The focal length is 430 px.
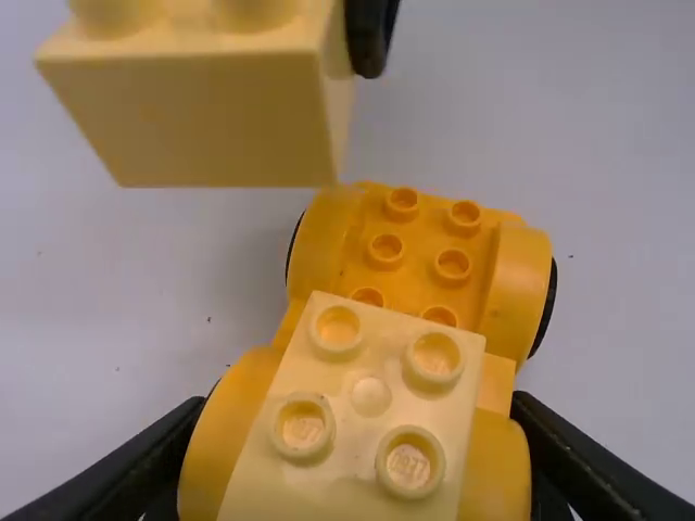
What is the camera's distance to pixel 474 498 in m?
0.064

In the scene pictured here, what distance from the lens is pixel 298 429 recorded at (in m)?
0.063

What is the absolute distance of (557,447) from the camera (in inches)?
2.77

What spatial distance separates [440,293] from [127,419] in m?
0.083

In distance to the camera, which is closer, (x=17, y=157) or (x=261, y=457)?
(x=261, y=457)

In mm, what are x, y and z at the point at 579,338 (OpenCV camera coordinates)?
(61, 20, 115)

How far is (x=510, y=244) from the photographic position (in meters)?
0.089

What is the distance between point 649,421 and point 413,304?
6.8 cm

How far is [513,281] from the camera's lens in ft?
0.277

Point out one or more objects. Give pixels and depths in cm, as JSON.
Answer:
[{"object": "light yellow block", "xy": [368, 397], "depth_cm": 6.7}]

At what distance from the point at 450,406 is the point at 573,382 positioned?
60mm

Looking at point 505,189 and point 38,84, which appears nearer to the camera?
point 505,189

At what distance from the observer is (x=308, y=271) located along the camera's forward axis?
9.3 cm

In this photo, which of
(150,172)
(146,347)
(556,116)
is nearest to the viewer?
(150,172)

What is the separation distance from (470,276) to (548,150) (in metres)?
0.094

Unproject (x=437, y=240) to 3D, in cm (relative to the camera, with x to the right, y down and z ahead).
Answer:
(1.8, -0.5, 9.6)

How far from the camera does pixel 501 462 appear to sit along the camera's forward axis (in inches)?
2.65

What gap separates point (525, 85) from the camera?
7.10 inches
